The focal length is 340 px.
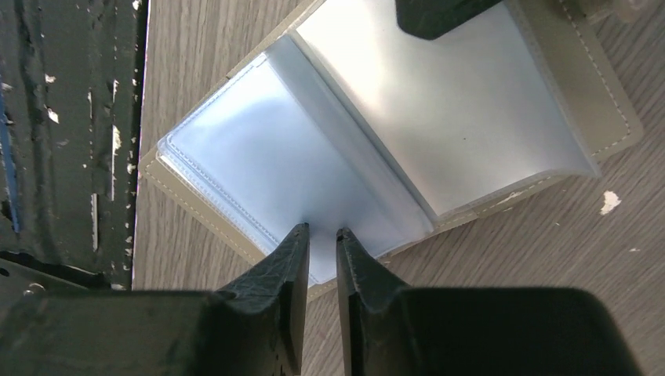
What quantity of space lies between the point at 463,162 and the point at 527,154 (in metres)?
0.022

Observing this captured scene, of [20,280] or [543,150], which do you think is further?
[20,280]

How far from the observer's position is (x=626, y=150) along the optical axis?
0.122 meters

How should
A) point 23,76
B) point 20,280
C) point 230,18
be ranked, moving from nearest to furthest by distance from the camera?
point 230,18, point 23,76, point 20,280

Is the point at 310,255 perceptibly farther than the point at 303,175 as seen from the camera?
Yes

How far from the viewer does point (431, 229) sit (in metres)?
0.142

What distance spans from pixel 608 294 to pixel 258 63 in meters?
0.180

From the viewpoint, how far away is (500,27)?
105mm

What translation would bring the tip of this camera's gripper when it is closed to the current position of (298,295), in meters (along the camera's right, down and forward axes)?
(-0.006, 0.014, -0.044)

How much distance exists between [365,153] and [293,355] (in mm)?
74

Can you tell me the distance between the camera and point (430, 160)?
0.129 metres

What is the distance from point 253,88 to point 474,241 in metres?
0.112

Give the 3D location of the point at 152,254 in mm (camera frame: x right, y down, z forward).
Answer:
(-94, 33, 180)

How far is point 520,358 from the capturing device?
3.1 cm

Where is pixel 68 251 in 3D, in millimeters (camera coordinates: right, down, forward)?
(-145, 33, 187)

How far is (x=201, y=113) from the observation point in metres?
0.126

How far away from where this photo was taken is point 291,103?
121mm

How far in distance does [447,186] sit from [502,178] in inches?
0.80

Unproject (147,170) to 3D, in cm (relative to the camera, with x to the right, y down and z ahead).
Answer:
(-8.3, -1.0, 15.5)

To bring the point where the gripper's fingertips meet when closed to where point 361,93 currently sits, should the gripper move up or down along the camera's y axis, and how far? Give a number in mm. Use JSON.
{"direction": "up", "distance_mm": 54}

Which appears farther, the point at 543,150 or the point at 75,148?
the point at 75,148

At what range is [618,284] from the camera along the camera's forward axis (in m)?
0.149

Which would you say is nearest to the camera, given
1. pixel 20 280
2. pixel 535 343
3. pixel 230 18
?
pixel 535 343

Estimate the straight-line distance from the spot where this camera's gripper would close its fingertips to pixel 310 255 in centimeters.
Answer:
1.4

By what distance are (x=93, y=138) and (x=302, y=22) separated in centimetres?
10.8

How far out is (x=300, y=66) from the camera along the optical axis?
119 mm

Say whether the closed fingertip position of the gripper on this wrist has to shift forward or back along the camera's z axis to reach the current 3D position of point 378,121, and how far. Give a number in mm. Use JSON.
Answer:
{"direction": "back", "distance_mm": 24}
